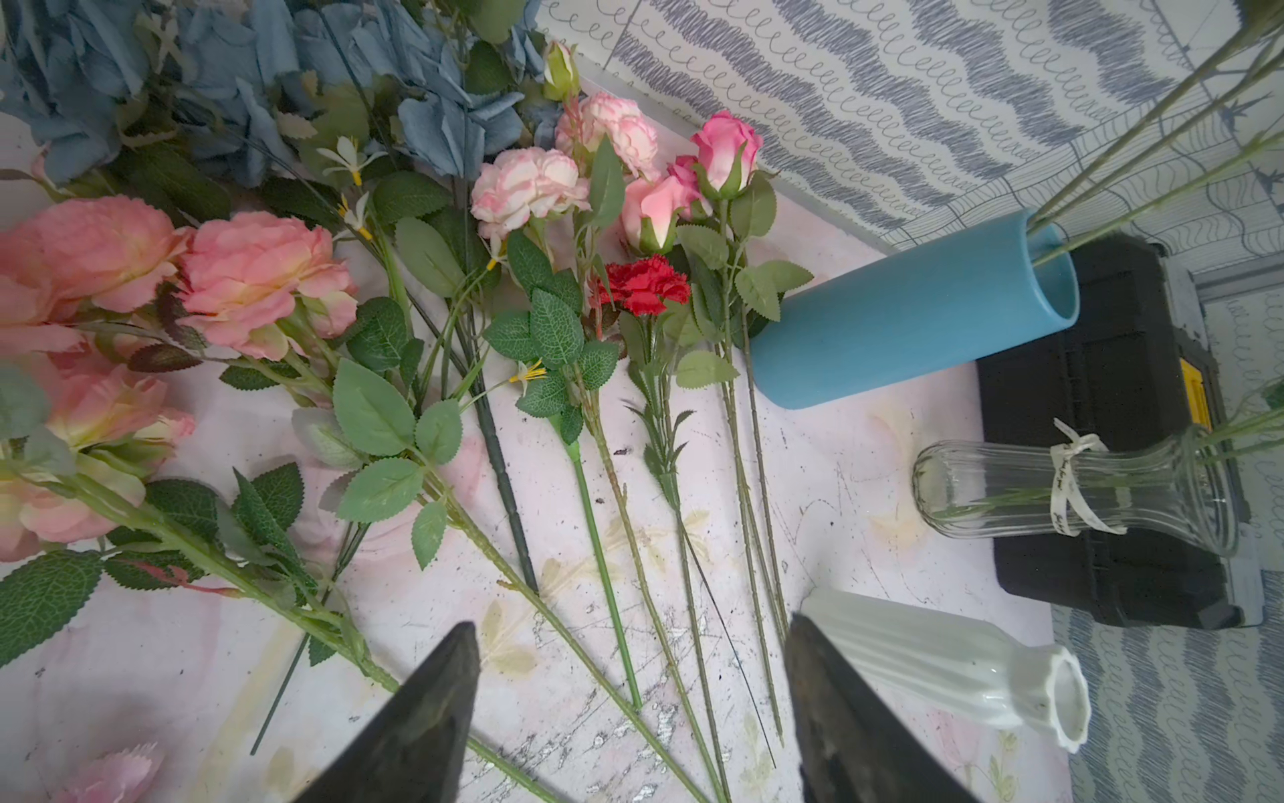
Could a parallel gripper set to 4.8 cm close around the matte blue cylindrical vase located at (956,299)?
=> No
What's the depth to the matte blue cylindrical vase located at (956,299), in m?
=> About 0.276 m
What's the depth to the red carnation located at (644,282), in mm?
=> About 314 mm
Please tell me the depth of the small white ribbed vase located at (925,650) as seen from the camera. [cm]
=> About 30.9 cm
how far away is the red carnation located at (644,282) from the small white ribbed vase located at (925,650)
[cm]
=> About 30.7 cm
